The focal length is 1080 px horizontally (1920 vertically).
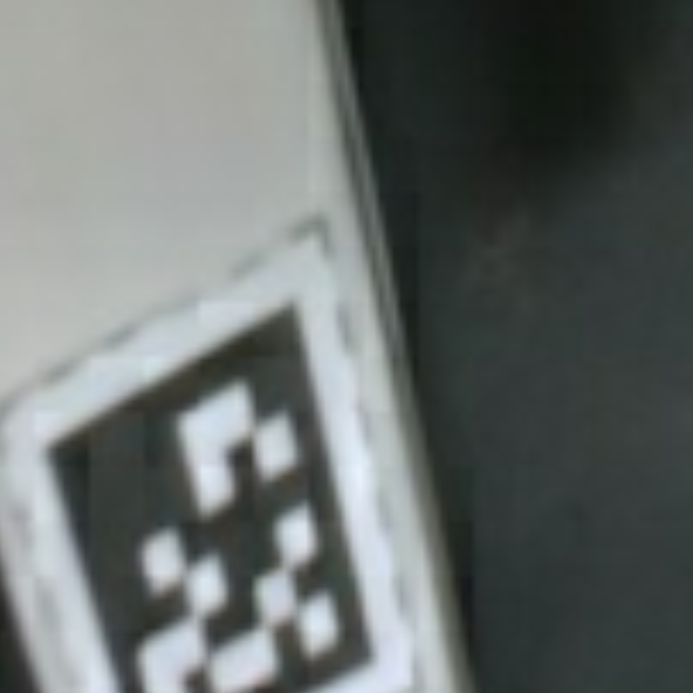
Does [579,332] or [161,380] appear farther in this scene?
[579,332]

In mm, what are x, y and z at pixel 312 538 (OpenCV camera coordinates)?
(-3, 8, 83)

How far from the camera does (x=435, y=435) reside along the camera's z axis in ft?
0.382

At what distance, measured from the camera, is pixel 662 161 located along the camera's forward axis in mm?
110

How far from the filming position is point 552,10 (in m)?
0.104

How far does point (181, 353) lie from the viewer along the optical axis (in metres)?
0.077

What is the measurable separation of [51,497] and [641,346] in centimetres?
6.4

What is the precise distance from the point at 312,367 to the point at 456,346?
0.124ft

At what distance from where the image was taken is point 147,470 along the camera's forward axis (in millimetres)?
80

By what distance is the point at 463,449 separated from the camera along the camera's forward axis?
4.62 inches

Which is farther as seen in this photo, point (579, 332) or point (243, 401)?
point (579, 332)

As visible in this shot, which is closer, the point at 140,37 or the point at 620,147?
the point at 140,37

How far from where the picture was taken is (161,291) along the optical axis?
2.99 inches

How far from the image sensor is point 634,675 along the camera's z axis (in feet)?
0.420

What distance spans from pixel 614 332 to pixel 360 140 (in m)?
0.030

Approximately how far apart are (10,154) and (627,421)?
0.071 meters

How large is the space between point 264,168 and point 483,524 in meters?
0.054

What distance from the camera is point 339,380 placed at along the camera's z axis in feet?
0.260

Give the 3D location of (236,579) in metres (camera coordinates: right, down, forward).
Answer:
(-0.008, 0.010, 0.083)

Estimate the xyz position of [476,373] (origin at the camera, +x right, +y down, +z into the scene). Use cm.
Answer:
(1.4, 0.2, 11.5)
